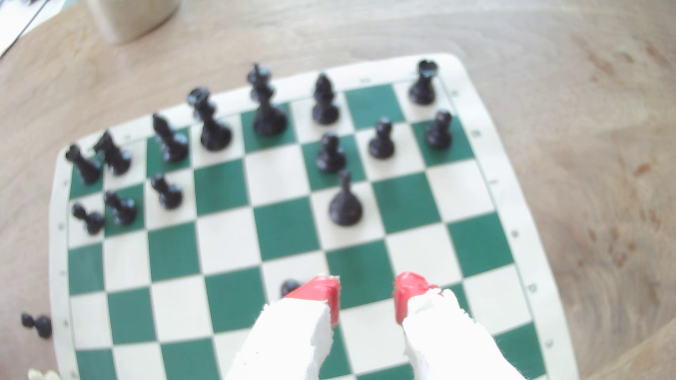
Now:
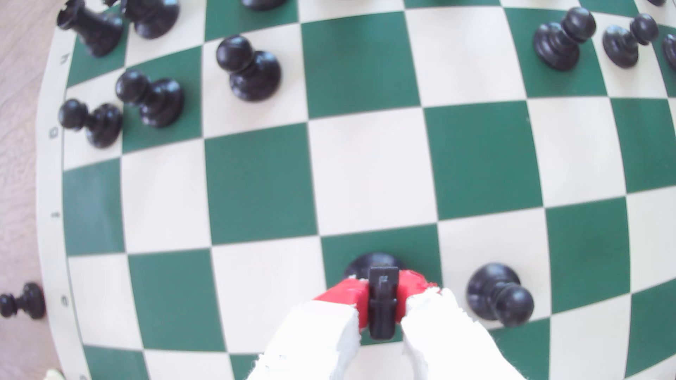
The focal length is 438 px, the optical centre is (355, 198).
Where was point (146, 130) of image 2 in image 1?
[117, 226]
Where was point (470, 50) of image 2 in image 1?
[279, 173]
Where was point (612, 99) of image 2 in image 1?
[372, 183]
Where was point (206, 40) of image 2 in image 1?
[146, 178]
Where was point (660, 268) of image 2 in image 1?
[429, 279]
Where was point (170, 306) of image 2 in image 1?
[129, 319]
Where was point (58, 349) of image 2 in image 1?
[57, 356]
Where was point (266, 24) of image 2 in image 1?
[176, 169]
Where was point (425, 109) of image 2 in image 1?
[253, 207]
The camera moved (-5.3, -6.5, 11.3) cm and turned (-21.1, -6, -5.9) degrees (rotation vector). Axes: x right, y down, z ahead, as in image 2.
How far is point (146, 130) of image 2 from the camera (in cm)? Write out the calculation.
In image 1: (117, 226)
Lens distortion: too large to triangulate
Depth by eye ~ 14.3 cm
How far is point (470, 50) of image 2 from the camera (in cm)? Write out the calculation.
In image 1: (279, 173)
Lens distortion: too large to triangulate
Depth by eye ~ 13.7 cm
